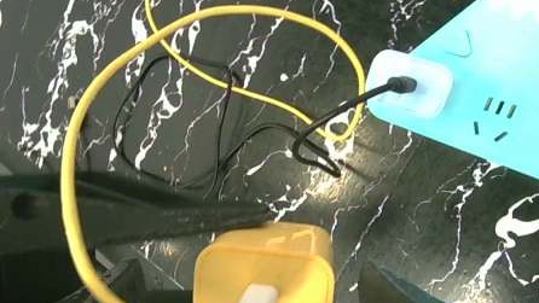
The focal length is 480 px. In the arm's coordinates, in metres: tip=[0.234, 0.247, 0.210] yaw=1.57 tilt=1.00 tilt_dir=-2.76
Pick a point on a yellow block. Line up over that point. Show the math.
Yellow block: pixel (282, 255)
Going straight down, the gripper lands at: (250, 270)
Error right in the picture ≈ 0.012 m
Error up in the picture ≈ 0.006 m
Picture right, in the arm's axes = (cos(yaw), sin(yaw)) = (cos(1.57), sin(1.57)) = (0.001, 1.000)
Picture up, in the arm's axes = (-sin(yaw), cos(yaw)) = (-1.000, 0.001)
Move = error right × picture right + error up × picture up = 0.012 × (0.001, 1.000) + 0.006 × (-1.000, 0.001) = (-0.006, 0.012) m
Target = tip + move = (0.234, 0.247) + (-0.006, 0.012) = (0.228, 0.259) m
Distance to move = √((-0.006)² + 0.012²) = 0.013 m
Already lined up (within 0.02 m)? 0.013 < 0.02, so yes
